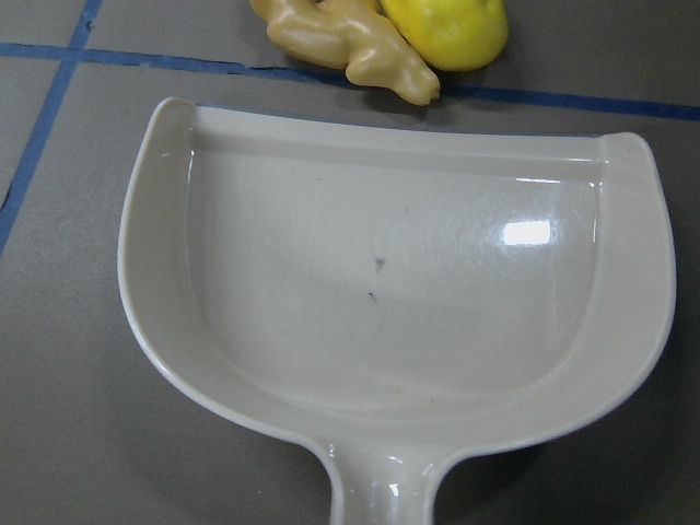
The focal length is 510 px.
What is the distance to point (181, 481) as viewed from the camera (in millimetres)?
211

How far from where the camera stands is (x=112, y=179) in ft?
0.865

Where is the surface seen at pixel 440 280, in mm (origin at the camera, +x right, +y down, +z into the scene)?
(42, 7, 241)

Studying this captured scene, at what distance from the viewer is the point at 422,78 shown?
267 mm

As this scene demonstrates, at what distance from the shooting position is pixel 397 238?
0.815 feet

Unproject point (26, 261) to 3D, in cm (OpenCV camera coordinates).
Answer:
(-15.8, -0.2, 24.7)

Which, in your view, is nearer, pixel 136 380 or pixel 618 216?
pixel 136 380

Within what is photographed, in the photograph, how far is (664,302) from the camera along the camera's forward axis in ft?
0.693

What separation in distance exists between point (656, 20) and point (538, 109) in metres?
0.106

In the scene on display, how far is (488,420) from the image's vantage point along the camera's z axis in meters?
0.202

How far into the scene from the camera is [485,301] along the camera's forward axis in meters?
0.237

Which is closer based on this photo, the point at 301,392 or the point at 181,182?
the point at 301,392

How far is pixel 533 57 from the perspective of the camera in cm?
29.5

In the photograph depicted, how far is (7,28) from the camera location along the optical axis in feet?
0.991

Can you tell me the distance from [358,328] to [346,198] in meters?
0.067

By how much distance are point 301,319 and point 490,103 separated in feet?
0.526

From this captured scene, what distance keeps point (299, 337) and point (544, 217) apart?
134 millimetres

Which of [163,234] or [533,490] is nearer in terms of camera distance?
[533,490]

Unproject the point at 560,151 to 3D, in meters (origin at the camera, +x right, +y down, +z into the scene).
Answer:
(0.108, -0.059, 0.262)

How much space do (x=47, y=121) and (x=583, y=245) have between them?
28.9 centimetres

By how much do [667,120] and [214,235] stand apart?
0.251m
